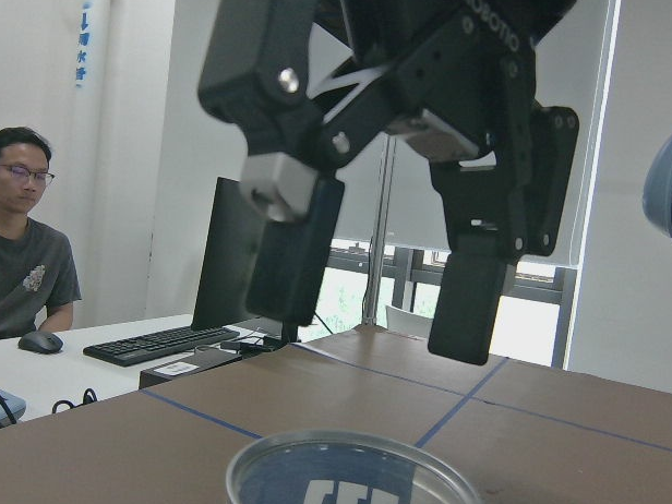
Question: How long would a straight line from the point at x=607, y=311 to the point at x=174, y=366 be?
(A) 1.99 m
(B) 3.64 m
Answer: (A) 1.99 m

Question: How long would a straight line from the point at x=588, y=237 to the point at x=239, y=91 be?
(A) 2.48 m
(B) 4.89 m
(C) 0.64 m
(D) 1.25 m
Answer: (A) 2.48 m

Question: How long would a straight line from the point at x=55, y=298 to the point at x=50, y=51 be?
(A) 0.17 m
(B) 1.31 m
(C) 0.34 m
(D) 0.66 m
Answer: (B) 1.31 m

